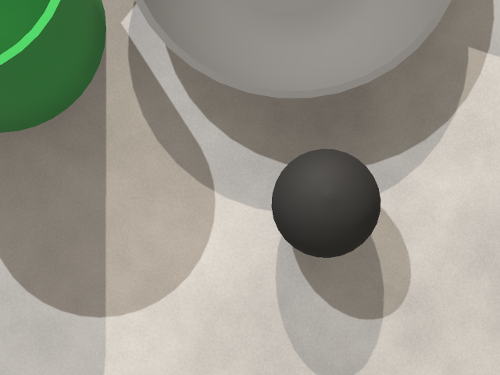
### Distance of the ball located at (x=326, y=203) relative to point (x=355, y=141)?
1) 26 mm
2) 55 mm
2

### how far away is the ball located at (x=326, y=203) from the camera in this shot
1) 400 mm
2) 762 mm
1

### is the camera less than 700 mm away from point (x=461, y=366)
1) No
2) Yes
2

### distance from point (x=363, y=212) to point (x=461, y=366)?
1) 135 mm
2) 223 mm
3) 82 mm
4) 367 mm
3

